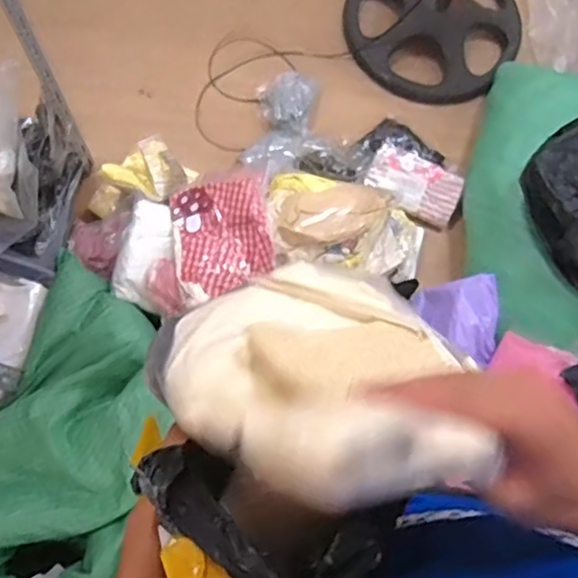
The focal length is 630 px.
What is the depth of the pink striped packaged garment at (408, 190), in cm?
152.6
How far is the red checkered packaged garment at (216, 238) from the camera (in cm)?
130.1
